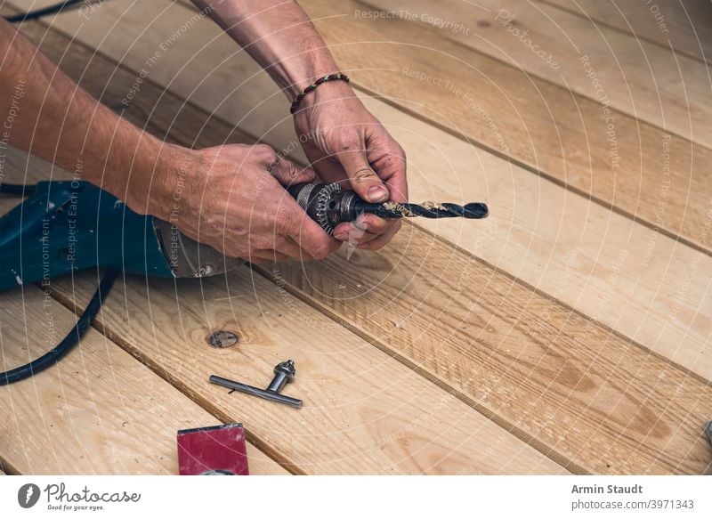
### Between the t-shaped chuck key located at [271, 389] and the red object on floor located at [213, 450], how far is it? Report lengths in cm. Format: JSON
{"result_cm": 9.1}

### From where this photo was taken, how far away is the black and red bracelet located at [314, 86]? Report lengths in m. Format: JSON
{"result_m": 1.291}

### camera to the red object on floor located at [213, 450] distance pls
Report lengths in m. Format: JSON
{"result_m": 1.071}

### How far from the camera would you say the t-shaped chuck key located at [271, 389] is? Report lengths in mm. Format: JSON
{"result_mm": 1137}

